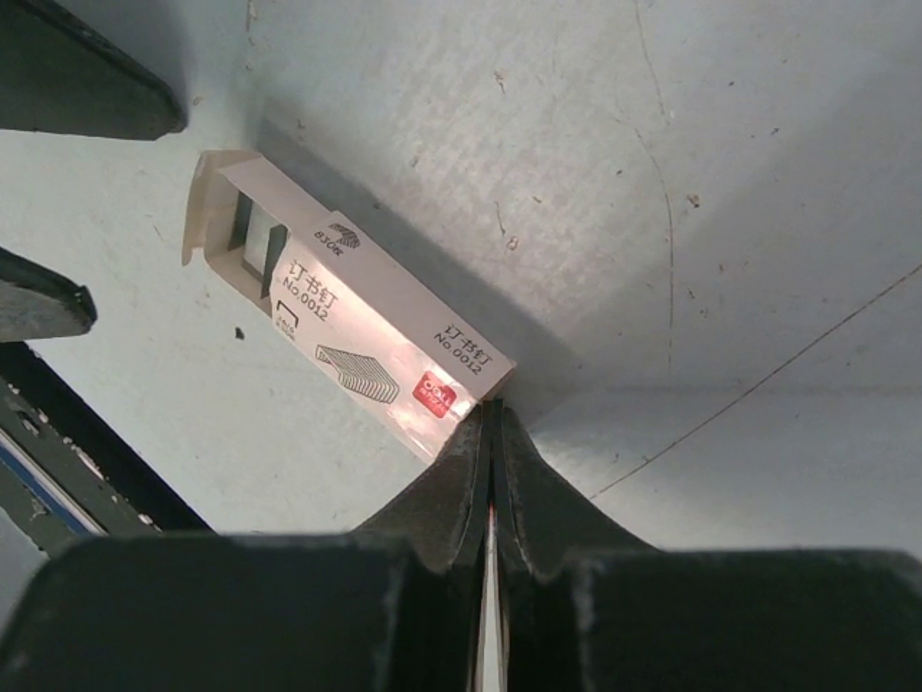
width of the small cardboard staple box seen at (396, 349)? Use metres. 0.029
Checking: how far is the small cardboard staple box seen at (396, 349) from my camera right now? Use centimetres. 13.1
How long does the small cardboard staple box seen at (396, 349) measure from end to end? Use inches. 3.2
